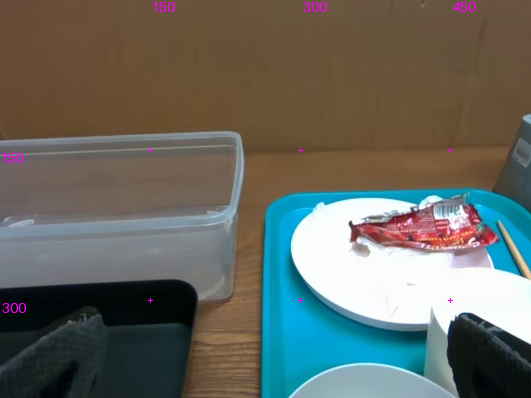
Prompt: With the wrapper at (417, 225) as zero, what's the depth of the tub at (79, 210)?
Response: 10.8 centimetres

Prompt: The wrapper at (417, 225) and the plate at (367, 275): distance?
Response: 6.8 centimetres

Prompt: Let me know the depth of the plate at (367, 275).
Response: 33.9 centimetres

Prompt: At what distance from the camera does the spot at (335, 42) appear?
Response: 52.8 centimetres

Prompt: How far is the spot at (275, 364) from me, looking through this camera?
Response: 26.6 centimetres

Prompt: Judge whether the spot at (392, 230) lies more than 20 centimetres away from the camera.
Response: yes

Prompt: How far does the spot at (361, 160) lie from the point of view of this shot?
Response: 57.4 centimetres

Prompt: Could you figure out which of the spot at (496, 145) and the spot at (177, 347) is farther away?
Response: the spot at (496, 145)

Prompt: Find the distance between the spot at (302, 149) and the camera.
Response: 62.0 centimetres

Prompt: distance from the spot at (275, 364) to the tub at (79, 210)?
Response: 31.8 centimetres

